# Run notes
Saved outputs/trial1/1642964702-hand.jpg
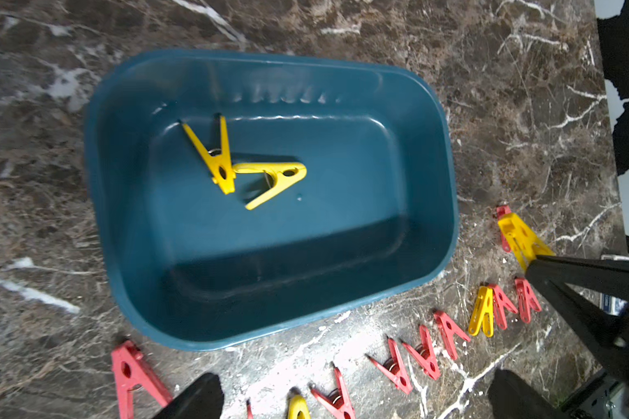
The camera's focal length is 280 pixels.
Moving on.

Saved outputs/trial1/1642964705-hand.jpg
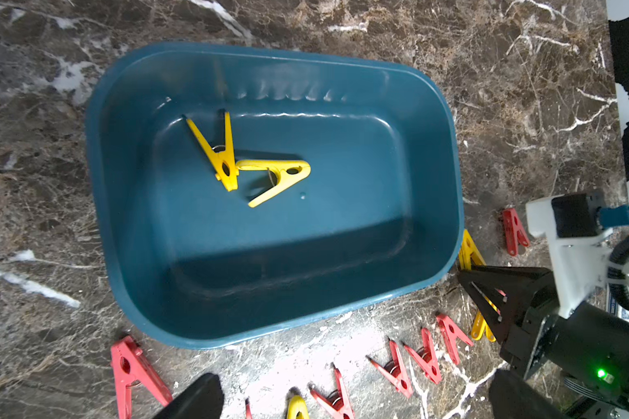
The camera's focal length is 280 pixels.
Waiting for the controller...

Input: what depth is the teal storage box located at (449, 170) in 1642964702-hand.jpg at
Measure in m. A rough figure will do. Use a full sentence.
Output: The depth of the teal storage box located at (449, 170) in 1642964702-hand.jpg is 0.24 metres.
